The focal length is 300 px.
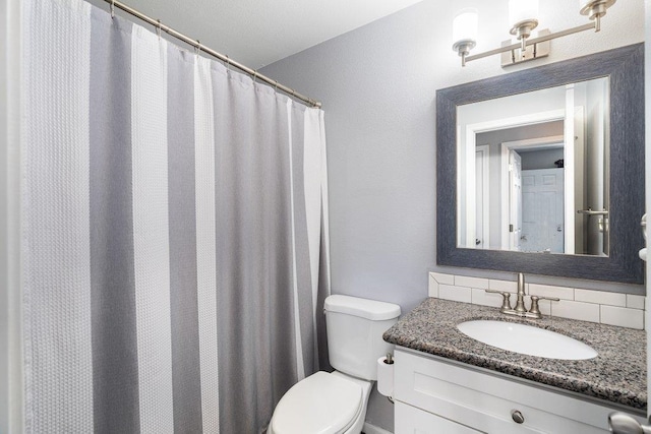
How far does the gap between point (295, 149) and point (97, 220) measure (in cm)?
98

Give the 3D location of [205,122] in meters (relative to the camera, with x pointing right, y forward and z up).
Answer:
(-0.49, 1.23, 0.39)

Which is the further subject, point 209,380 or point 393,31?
point 393,31

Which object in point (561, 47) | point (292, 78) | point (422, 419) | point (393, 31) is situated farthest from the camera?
point (292, 78)

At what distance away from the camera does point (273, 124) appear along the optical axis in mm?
1519

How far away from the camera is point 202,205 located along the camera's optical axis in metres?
1.21

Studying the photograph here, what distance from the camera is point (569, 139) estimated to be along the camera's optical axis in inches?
47.2

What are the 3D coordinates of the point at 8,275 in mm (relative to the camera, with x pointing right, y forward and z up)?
(-825, 778, -154)

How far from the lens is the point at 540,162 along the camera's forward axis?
1250mm

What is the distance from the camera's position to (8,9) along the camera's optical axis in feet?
2.51

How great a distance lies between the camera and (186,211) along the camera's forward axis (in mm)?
1154

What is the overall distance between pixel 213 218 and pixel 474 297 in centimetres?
122

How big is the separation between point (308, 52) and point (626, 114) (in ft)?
5.31

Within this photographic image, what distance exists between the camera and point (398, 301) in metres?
1.61

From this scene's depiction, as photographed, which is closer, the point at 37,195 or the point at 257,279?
the point at 37,195

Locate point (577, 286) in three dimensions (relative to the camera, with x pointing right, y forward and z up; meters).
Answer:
(1.00, 1.18, -0.27)

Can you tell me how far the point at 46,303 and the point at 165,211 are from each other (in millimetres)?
414

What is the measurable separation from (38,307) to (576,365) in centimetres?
149

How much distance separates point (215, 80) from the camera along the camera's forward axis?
1.26 m

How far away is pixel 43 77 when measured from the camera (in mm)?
827

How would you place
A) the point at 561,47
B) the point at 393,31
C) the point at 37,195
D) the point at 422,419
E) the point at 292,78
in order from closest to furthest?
1. the point at 37,195
2. the point at 422,419
3. the point at 561,47
4. the point at 393,31
5. the point at 292,78

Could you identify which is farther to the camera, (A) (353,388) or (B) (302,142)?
(B) (302,142)

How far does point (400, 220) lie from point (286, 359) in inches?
37.4
